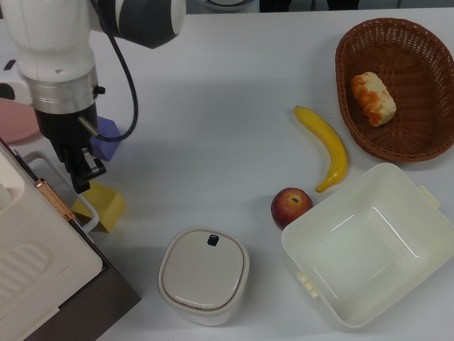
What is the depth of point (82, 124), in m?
0.59
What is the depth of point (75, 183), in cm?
69.9
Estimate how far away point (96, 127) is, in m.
0.62
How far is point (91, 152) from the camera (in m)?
0.63
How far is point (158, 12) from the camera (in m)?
0.54
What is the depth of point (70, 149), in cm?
63.6
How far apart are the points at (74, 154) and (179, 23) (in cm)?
22.8
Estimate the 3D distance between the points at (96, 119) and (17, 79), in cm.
10.7
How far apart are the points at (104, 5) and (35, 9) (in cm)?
9.1
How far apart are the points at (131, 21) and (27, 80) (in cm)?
13.4
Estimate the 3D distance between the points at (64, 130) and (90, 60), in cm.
9.8
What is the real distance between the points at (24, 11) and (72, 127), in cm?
16.0
